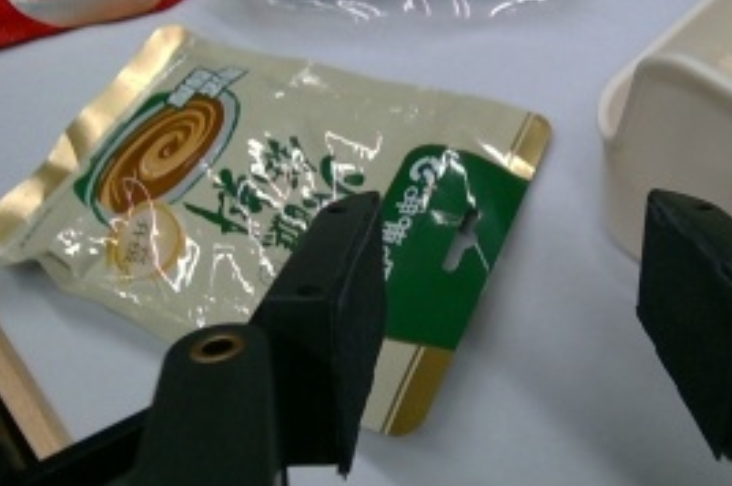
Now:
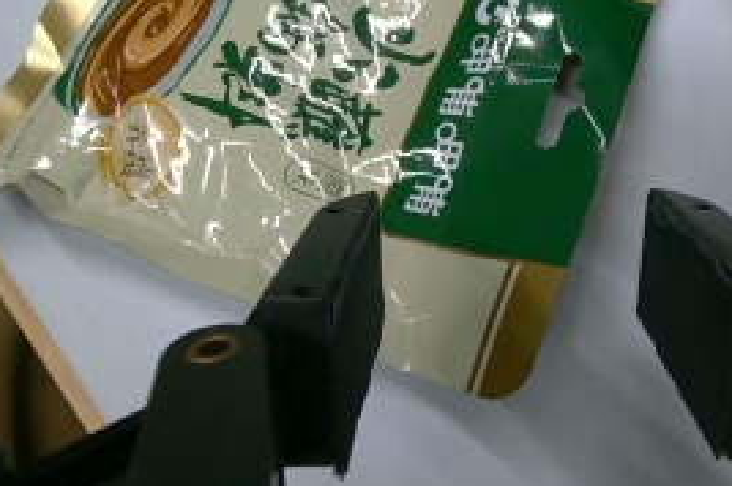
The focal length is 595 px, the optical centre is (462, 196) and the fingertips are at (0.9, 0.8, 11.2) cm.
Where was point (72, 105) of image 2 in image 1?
[91, 202]
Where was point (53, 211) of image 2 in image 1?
[63, 283]
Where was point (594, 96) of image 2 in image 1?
[484, 239]
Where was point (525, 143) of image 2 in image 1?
[435, 266]
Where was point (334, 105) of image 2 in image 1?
[301, 224]
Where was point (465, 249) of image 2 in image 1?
[389, 335]
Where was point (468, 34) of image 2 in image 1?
[403, 185]
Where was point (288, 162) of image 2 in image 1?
[262, 263]
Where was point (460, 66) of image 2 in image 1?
[395, 208]
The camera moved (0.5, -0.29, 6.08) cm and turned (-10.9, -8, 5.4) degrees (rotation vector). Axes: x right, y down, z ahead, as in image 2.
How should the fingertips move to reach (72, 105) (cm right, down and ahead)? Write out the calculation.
Same point in image 1: (91, 202)
Lens distortion: small
With the camera's turn undone = (91, 202) rotated by (10.9, 8, -5.4) degrees = (192, 121)
Parallax in x = 192 - 72 = 120 px
Pixels from centre = 192 - 462 = -270 px
Depth = (focal length · move right - pixels from centre · move ahead) / parallax = (595 · 0.5 - (-270) · 6.08) / 120 = (297.5 - (-1641.6)) / 120 = 1939.1 / 120 = 16.2 cm
Right of the camera = (x - centre x) · depth / focal length = (72 - 462) · 16.2 / 595 = -10.6 cm
Down from the camera = (y - centre y) · depth / focal length = (105 - 196) · 16.2 / 595 = -2.5 cm
From the fingertips = (right, down, depth) - fingertips = (-10.6, -2.5, 16.2) - (0.9, 0.8, 11.2) = (-11.5, -3.3, 5.0) cm
Would the fingertips close on that exact spot? no
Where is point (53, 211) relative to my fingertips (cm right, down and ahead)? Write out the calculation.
Same point in image 1: (63, 283)
Lens distortion: small
With the camera's turn undone = (63, 283) rotated by (10.9, 8, -5.4) degrees = (182, 197)
Parallax in x = 182 - 53 = 129 px
Pixels from centre = 182 - 462 = -280 px
Depth = (focal length · move right - pixels from centre · move ahead) / parallax = (595 · 0.5 - (-280) · 6.08) / 129 = (297.5 - (-1702.4)) / 129 = 1999.9 / 129 = 15.5 cm
Right of the camera = (x - centre x) · depth / focal length = (53 - 462) · 15.5 / 595 = -10.7 cm
Down from the camera = (y - centre y) · depth / focal length = (211 - 196) · 15.5 / 595 = 0.4 cm
From the fingertips = (right, down, depth) - fingertips = (-10.7, 0.4, 15.5) - (0.9, 0.8, 11.2) = (-11.6, -0.4, 4.3) cm
Would the fingertips close on that exact spot? no
